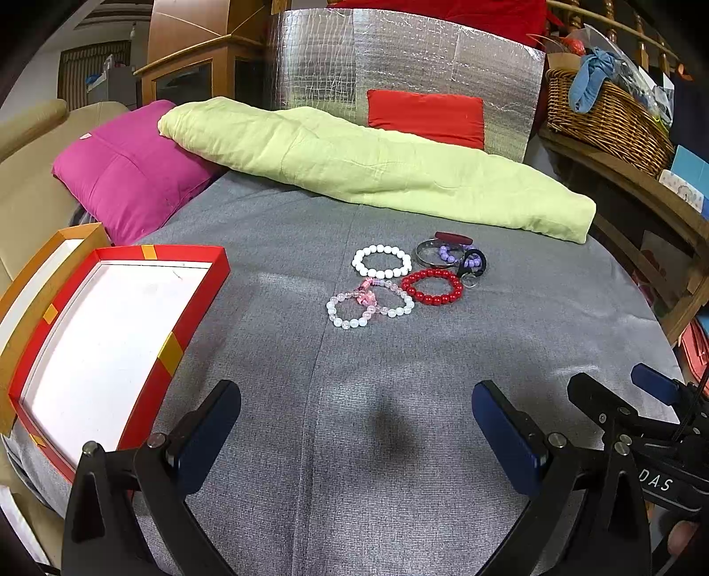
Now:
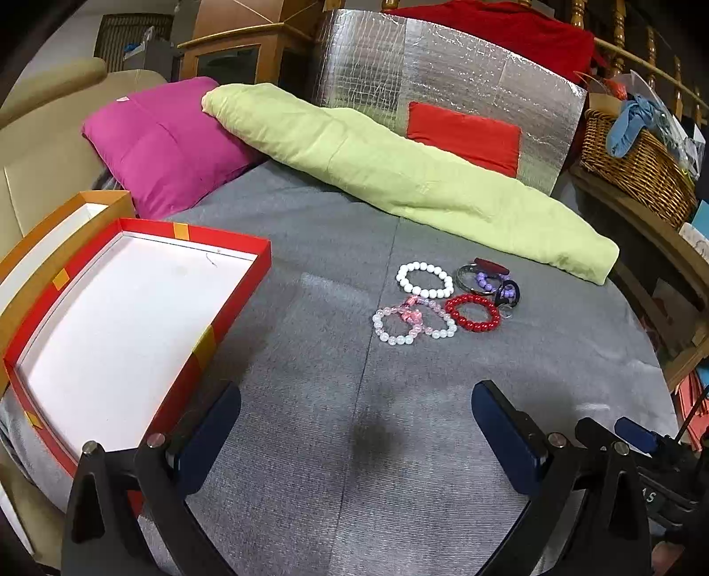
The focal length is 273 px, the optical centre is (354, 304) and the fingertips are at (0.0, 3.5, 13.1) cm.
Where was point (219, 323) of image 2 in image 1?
[181, 329]
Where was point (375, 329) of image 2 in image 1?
[328, 316]
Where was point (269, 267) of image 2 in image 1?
[229, 272]
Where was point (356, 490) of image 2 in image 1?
[312, 473]
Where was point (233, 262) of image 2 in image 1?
[194, 273]
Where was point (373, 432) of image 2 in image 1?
[326, 415]
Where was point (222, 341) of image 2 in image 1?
[188, 345]
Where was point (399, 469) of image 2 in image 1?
[355, 450]
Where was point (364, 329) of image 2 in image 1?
[320, 317]
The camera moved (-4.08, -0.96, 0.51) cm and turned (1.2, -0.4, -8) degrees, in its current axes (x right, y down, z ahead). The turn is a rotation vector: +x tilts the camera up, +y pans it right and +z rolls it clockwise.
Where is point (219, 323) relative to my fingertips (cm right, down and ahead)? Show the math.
Match in image 1: (181, 329)
Lens distortion: too large to triangulate
Estimated depth ≈ 18.4 cm
Right of the camera ≈ -9.9 cm
Down from the camera ≈ 1.4 cm
Offset = (right, down, depth) − fingertips = (-9.9, 1.4, 18.4) − (0.0, 3.5, 13.1) = (-9.9, -2.1, 5.3) cm
If I closed now, would that point be between the fingertips? no
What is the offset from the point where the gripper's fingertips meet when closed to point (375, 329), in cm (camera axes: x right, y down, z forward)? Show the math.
Match in image 1: (328, 316)
Lens distortion: small
Corrected for the turn = (328, 316) rotated by (-1.2, 0.4, 8) degrees = (328, 318)
Disparity in x = 328 − 375 = -47 px
Pixels from centre = 328 − 354 = -26 px
Depth = (focal length × move right − pixels from centre × move ahead) ÷ disparity = (273 × (-4.08) − (-26) × 0.51) ÷ (-47) = (-1113.84 − (-13.26)) ÷ (-47) = -1100.58 ÷ (-47) = 23.4 cm
Right of the camera = (x − centre x) × depth ÷ focal length = (375 − 354) × 23.4 ÷ 273 = 1.8 cm
Down from the camera = (y − centre y) × depth ÷ focal length = (329 − 304) × 23.4 ÷ 273 = 2.1 cm
Offset = (right, down, depth) − fingertips = (1.8, 2.1, 23.4) − (0.0, 3.5, 13.1) = (1.8, -1.4, 10.3) cm
If I closed now, would that point be between the fingertips? no
